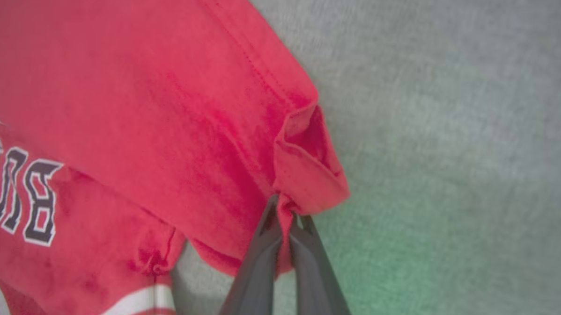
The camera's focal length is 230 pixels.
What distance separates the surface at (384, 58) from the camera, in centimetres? Close to 10.6 centimetres.
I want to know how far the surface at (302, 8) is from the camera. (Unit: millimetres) It's roughly 114 millimetres from the lens.
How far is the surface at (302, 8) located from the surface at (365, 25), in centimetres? Best guess: 3.2 centimetres.
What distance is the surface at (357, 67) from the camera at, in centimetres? Depth: 10.8 centimetres.
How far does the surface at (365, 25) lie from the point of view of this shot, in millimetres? Close to 108 millimetres.
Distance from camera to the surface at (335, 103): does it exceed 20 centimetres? No
